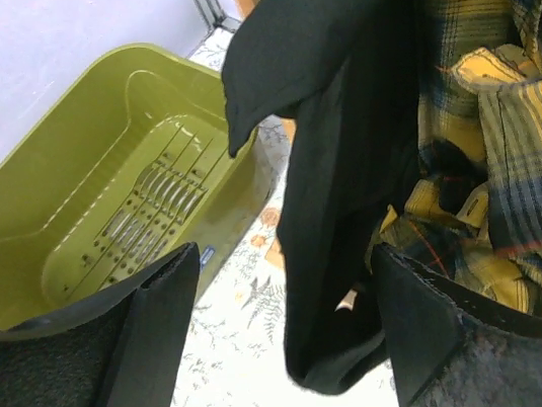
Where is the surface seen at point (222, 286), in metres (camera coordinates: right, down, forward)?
(-0.066, 0.113, 0.549)

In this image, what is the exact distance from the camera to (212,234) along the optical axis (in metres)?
0.466

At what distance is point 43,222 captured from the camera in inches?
22.94

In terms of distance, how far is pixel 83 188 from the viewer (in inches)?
24.05

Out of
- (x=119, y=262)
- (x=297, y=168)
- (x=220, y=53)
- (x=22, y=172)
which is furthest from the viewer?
(x=220, y=53)

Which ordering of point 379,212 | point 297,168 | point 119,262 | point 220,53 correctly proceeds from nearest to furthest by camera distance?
point 297,168
point 379,212
point 119,262
point 220,53

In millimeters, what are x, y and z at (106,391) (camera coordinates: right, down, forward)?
(-30, 35, 74)

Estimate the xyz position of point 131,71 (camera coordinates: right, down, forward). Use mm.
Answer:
(-197, -187, 565)

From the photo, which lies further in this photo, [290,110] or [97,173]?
[97,173]

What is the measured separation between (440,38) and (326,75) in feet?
0.606

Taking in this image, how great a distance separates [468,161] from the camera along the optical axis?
0.341m

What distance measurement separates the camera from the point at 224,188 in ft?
1.432

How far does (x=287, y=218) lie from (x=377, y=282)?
0.126ft

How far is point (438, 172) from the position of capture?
0.378m

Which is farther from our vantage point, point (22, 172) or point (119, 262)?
point (119, 262)

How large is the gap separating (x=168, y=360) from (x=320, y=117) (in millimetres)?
86

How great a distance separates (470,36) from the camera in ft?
0.811

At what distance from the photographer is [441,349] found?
0.261 feet

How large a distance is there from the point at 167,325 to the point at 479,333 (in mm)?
78

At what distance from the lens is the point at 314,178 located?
0.432ft

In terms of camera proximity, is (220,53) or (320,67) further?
(220,53)

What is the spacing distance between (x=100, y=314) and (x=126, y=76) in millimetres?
556

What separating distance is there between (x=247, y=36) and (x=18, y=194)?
0.506 metres
